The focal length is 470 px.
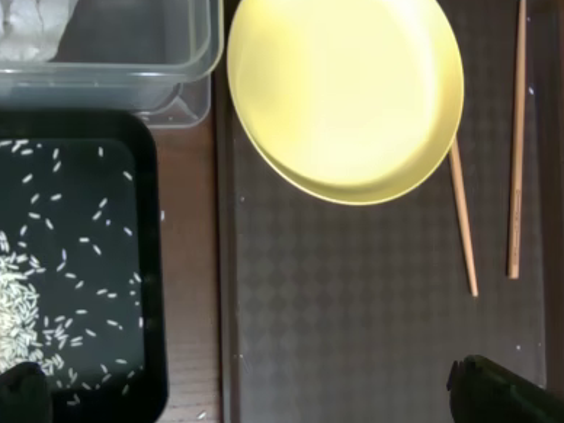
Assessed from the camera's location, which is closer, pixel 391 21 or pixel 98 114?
pixel 98 114

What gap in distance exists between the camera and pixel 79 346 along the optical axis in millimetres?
284

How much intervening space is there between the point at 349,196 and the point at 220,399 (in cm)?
16.7

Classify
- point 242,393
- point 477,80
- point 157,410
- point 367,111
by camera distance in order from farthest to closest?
point 477,80 → point 367,111 → point 242,393 → point 157,410

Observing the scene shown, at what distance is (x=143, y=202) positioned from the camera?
300mm

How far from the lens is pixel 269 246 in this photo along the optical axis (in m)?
0.331

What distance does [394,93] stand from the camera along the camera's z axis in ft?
1.209

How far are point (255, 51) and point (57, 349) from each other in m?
0.234

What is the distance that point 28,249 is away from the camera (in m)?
0.275

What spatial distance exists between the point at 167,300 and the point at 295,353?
0.326 ft

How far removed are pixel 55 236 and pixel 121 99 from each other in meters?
0.094

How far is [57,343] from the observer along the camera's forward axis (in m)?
0.279

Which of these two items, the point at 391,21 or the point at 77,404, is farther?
the point at 391,21

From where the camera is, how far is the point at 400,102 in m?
0.370

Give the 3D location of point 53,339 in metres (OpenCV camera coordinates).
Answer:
(-0.141, 0.079, 0.278)

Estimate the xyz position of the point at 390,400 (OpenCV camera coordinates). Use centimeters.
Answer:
(8.1, 14.3, 36.1)

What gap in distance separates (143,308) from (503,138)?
0.320 m

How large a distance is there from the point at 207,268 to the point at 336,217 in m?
0.102

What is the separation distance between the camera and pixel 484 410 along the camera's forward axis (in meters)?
0.081

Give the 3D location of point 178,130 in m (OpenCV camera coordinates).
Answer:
(-0.070, -0.054, 0.311)

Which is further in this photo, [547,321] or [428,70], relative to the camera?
[547,321]

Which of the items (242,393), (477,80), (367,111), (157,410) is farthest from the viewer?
(477,80)

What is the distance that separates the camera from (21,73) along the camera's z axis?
0.195m
